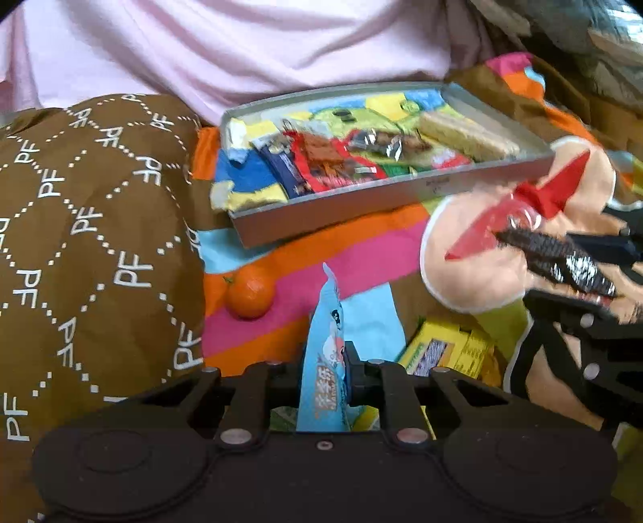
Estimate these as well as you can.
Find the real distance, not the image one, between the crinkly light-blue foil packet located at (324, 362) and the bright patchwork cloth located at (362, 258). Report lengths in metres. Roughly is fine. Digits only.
0.13

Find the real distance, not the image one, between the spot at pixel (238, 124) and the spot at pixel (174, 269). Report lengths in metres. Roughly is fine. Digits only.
0.26

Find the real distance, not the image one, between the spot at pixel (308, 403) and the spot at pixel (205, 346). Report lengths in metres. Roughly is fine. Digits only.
0.12

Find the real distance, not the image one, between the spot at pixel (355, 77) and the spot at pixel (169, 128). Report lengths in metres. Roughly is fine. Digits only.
0.29

